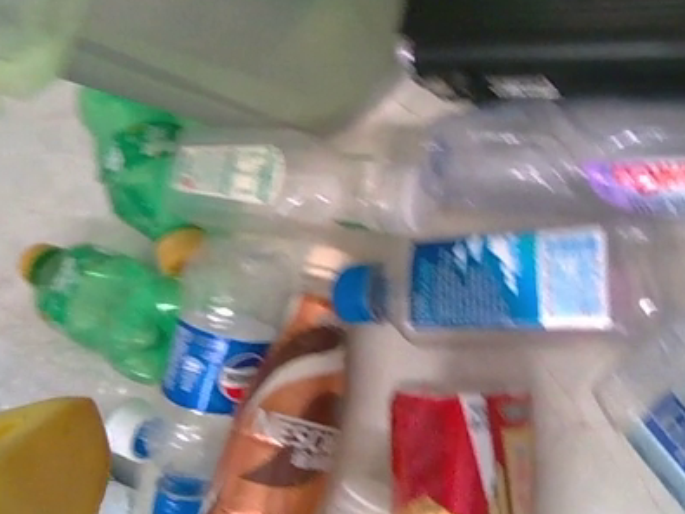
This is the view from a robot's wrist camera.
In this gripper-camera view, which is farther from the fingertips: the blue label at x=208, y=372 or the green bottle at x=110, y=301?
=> green bottle
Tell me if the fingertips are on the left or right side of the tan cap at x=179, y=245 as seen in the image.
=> right
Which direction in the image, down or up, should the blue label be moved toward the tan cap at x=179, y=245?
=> up
